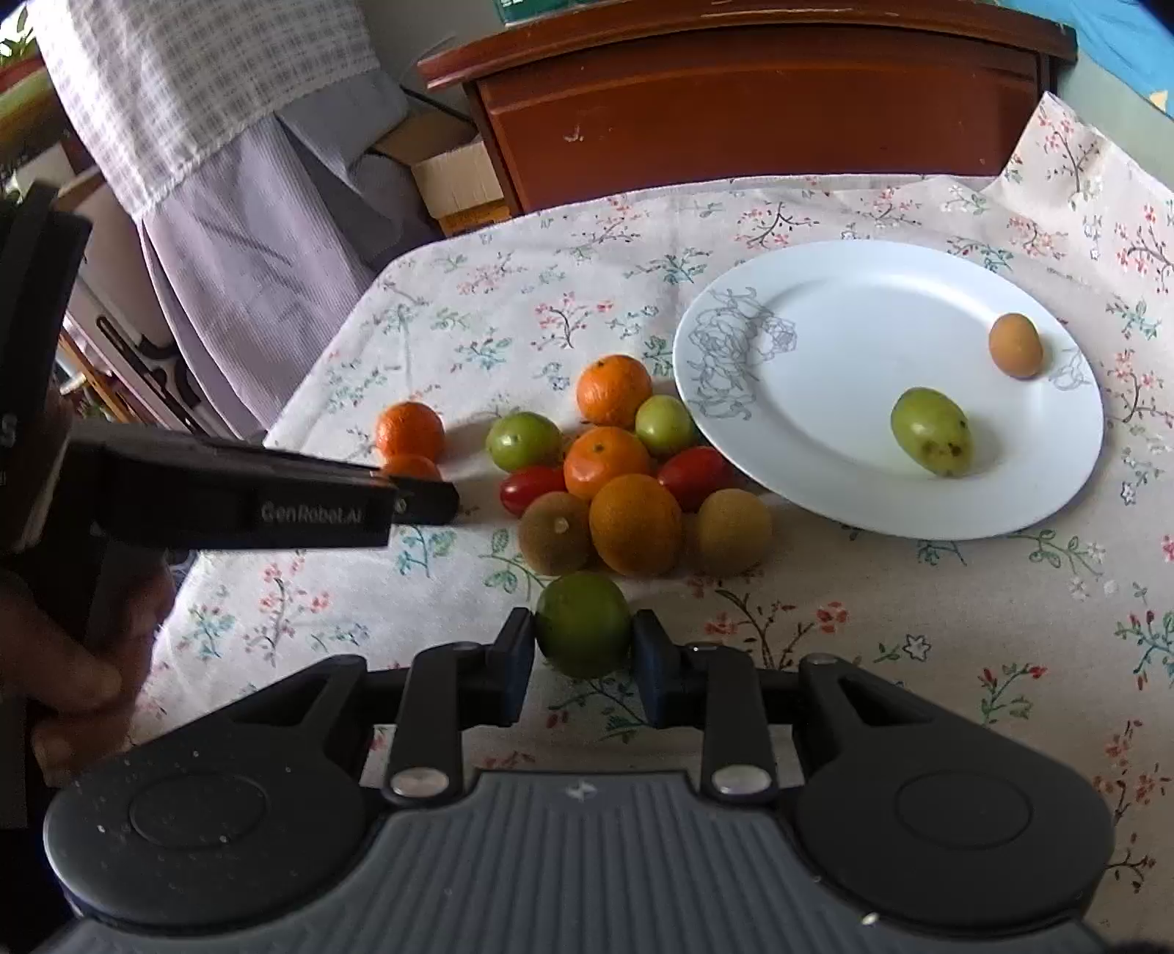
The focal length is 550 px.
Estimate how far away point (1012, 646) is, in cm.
12.9
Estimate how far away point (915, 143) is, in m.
0.284
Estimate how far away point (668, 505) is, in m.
0.174
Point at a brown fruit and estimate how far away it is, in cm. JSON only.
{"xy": [552, 528], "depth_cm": 18.3}
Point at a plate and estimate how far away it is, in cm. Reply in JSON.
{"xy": [797, 352], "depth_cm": 23.3}
